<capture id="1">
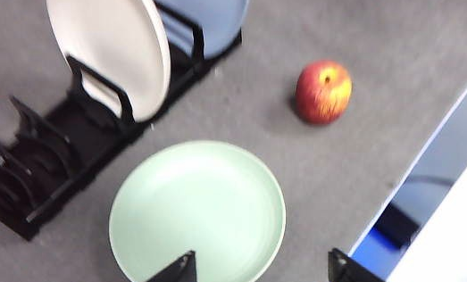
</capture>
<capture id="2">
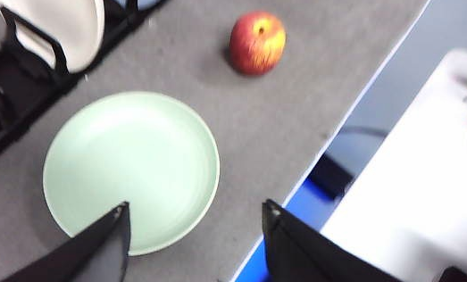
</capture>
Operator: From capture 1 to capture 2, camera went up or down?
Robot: down
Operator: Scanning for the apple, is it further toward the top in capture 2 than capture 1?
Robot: yes
